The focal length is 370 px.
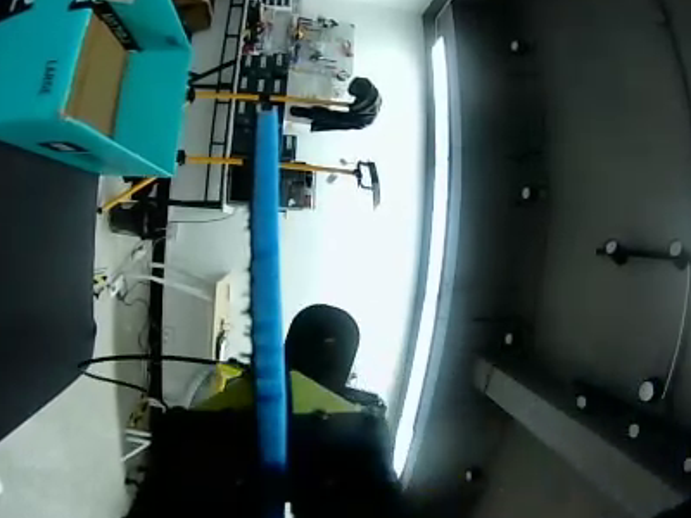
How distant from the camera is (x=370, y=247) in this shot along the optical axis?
10.829ft

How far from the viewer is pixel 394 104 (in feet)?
10.829

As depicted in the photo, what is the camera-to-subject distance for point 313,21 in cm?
303.6

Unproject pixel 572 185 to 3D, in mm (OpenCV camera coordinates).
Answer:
(2003, -589, 2663)

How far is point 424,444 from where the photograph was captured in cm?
338.2

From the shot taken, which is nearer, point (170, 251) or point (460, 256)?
point (170, 251)

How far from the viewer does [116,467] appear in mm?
2048

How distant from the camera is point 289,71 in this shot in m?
2.846

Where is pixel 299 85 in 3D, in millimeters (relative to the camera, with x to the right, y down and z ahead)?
(-358, -1543, 2966)

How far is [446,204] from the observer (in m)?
3.061

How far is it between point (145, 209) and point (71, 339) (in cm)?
179.7

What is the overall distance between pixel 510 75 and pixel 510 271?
201.2 centimetres

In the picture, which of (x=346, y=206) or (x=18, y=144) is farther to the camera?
(x=346, y=206)

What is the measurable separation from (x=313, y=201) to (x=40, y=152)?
8.462 ft

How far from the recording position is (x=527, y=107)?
3083 millimetres

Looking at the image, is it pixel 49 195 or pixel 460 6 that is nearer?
pixel 49 195

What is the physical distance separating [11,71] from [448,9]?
3.906 meters
